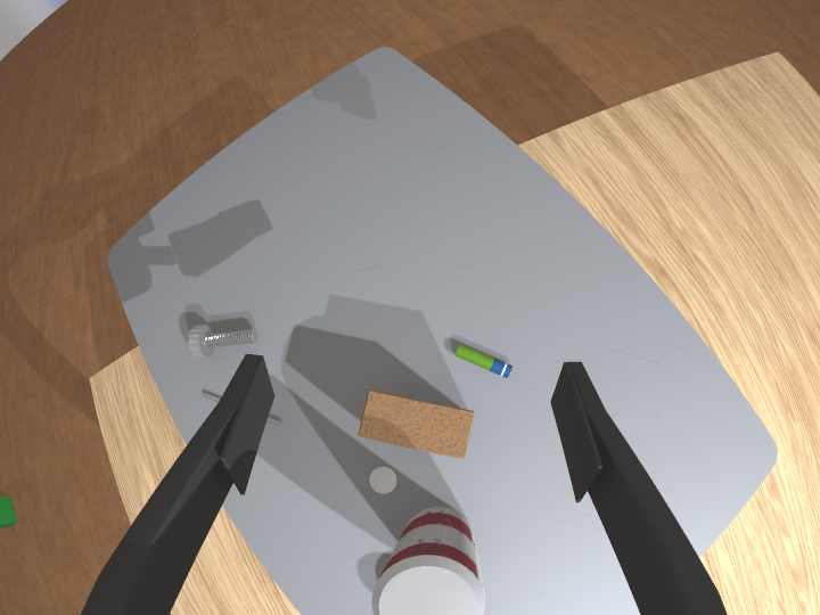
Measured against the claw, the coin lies left.
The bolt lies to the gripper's left.
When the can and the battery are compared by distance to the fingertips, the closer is the can.
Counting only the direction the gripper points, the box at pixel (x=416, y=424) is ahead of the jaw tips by 0.061 m.
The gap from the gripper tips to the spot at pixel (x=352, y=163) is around 0.302 m.
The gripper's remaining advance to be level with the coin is 0.072 m.
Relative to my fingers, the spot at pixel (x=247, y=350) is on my left.
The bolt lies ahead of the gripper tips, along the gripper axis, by 0.150 m.
